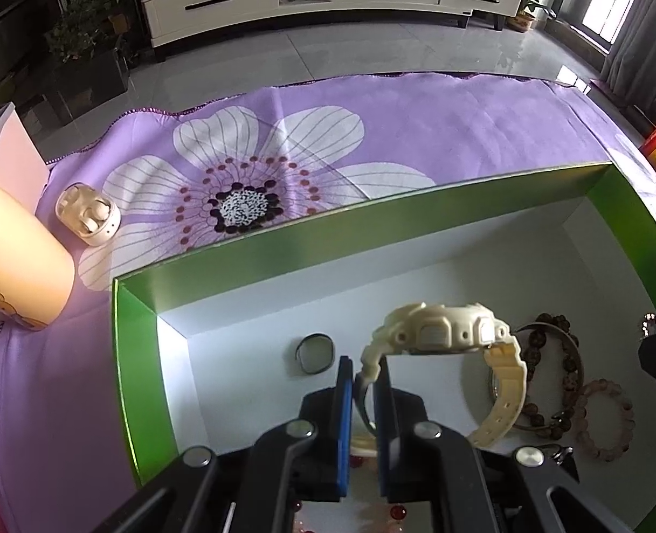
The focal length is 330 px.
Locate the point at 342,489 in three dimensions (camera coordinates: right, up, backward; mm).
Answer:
(2, -52, -65)

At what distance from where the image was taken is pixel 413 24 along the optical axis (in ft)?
4.63

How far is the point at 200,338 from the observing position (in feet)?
0.55

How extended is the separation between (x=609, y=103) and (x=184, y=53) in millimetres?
2349

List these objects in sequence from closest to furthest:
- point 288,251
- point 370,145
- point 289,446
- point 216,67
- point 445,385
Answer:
point 289,446, point 288,251, point 445,385, point 370,145, point 216,67

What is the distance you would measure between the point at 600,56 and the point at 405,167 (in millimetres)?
2620

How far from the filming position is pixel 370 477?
0.436ft

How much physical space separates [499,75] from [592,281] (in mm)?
291

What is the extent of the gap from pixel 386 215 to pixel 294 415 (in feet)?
0.34

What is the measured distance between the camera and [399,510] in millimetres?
123

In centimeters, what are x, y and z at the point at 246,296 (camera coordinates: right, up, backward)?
(-3.8, -1.4, -14.9)

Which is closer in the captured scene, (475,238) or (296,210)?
(475,238)

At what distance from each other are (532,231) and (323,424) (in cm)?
19.3

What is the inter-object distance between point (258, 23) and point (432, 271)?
1.63 m

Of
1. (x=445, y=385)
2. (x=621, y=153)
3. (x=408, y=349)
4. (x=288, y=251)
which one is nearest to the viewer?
(x=408, y=349)

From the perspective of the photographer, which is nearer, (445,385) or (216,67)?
(445,385)

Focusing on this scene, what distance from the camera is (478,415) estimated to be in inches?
5.76

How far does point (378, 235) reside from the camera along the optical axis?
141 millimetres

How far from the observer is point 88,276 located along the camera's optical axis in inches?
7.44

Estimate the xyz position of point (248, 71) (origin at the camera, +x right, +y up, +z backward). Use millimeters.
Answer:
(-328, 759, -1111)

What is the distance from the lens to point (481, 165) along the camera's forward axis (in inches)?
9.36

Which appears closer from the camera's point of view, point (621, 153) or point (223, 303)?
point (223, 303)

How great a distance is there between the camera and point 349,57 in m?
1.16
